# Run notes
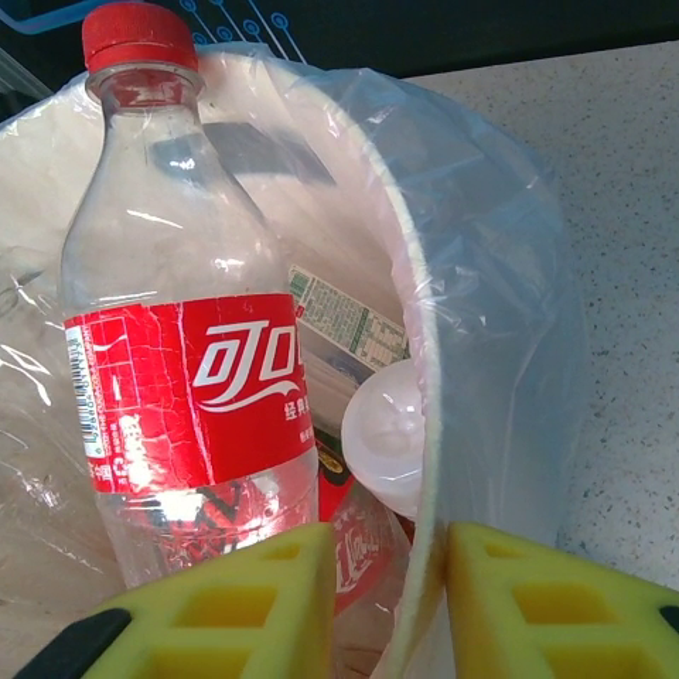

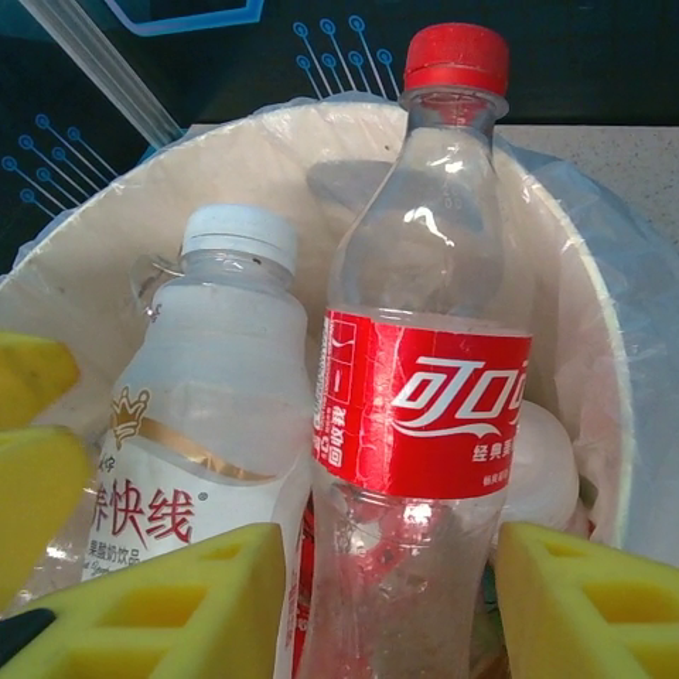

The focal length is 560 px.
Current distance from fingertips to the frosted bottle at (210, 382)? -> 0.091 metres
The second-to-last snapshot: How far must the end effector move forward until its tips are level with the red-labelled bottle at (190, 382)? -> 0.049 metres
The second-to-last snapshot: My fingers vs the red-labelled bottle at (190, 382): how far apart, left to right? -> left 0.048 metres
